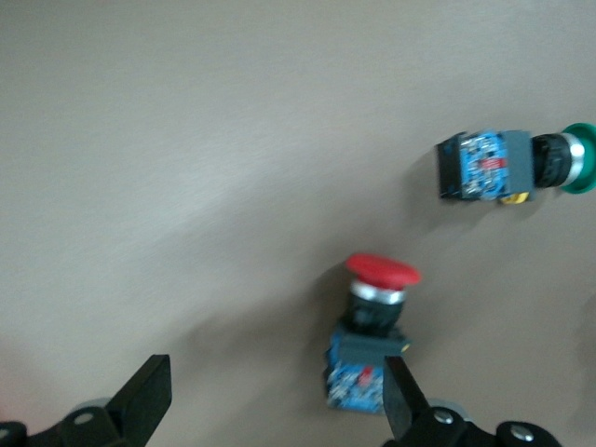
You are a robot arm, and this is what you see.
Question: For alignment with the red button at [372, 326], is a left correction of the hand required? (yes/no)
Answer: No.

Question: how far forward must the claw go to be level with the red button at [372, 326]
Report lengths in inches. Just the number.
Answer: 0.9

